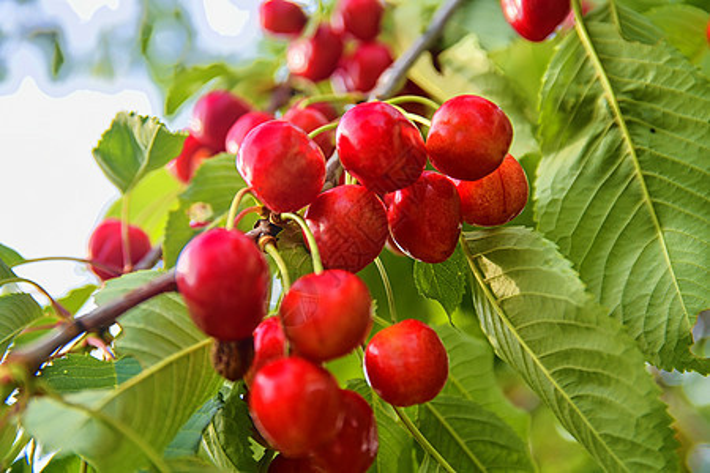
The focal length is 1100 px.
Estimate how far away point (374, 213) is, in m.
0.245
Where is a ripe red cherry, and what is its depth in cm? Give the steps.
Position in the image: (223, 283)
Endpoints: (210, 230), (237, 339)
Size in pixels = √((237 - 210)² + (339 - 230)²) = 112 px
True size ≈ 2.2 cm
Distance = focal length × true size / size in pixels = 1100 × 2.2 / 112 = 21.6 cm
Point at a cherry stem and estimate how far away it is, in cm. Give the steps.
Position in the image: (387, 290)
Endpoints: (377, 257), (396, 322)
Size in pixels = √((396 - 377)² + (322 - 257)²) = 68 px
True size ≈ 1.7 cm
Distance = focal length × true size / size in pixels = 1100 × 1.7 / 68 = 27.5 cm
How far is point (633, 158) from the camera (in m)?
0.292
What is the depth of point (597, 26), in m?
0.319
